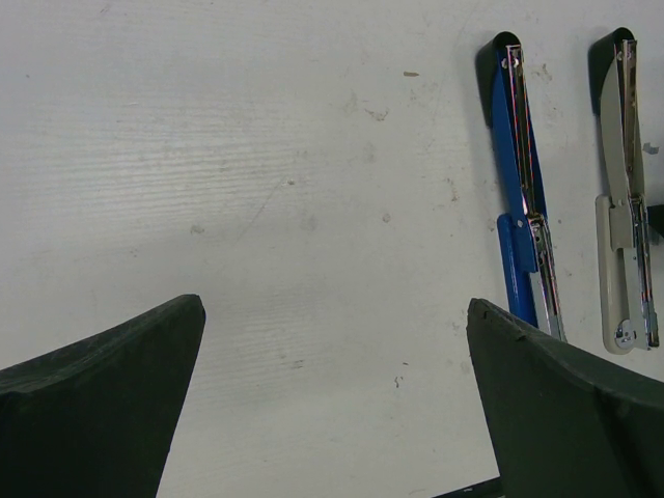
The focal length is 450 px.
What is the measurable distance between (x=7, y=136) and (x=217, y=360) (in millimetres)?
187

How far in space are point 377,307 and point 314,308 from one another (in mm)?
49

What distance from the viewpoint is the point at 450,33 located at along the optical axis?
34.5cm

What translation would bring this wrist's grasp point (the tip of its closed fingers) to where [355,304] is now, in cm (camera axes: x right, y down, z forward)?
(1.7, 2.3, 19.0)

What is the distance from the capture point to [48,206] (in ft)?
0.912

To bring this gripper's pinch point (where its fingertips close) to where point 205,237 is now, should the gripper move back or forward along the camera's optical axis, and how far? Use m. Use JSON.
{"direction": "forward", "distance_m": 0.156}

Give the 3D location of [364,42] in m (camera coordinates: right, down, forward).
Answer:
(0.024, -0.150, 0.326)

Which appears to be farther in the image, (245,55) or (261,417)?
(261,417)

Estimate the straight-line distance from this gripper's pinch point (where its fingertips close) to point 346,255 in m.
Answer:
0.186

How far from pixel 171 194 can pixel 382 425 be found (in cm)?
23.5

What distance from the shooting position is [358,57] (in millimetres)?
326

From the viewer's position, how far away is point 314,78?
31.8 centimetres

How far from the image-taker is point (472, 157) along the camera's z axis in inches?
14.13

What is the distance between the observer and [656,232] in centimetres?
42.2

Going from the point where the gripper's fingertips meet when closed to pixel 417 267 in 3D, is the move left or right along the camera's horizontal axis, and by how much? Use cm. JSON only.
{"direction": "right", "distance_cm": 6.7}

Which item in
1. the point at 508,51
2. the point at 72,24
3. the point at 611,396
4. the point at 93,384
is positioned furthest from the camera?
the point at 508,51

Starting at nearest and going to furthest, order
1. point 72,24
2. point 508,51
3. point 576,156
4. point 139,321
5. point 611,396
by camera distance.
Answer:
point 611,396 → point 139,321 → point 72,24 → point 508,51 → point 576,156

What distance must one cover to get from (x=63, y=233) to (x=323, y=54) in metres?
0.208

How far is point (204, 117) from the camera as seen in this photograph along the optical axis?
0.300 m

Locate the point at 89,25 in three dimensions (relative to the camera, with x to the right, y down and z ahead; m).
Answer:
(-0.147, -0.135, 0.277)

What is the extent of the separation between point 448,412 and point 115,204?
29.9 centimetres

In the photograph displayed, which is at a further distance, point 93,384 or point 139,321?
point 139,321

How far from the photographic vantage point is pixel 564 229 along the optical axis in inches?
15.39

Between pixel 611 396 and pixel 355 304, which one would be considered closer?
pixel 611 396

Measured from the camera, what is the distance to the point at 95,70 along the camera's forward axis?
0.917ft

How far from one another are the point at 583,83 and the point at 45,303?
44.9 cm

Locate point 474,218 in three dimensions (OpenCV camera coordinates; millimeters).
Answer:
(117, -25, 364)
